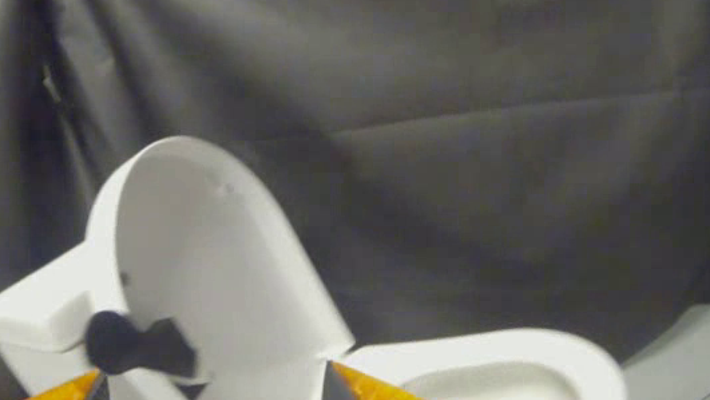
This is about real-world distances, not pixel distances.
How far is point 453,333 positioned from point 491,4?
73.8cm

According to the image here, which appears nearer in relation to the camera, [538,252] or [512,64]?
[512,64]

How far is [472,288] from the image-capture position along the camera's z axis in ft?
2.823

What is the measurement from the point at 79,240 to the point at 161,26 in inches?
20.18

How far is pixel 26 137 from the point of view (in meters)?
0.565

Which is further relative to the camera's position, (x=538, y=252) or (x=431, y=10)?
(x=538, y=252)

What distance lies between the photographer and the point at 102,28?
26.95 inches

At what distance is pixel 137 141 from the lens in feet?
2.387

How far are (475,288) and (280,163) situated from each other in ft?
1.586

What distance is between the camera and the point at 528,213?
79.3cm

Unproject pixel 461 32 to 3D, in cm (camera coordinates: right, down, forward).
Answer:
(20.7, -32.5, 70.6)

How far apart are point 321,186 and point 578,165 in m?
0.502

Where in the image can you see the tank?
[35, 323]

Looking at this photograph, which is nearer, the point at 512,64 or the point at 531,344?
the point at 531,344

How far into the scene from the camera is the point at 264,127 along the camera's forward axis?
2.653 ft

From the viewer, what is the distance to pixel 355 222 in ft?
2.793

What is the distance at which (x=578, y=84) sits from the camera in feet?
2.309

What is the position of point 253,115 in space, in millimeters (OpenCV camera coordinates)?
(-186, -185, 803)
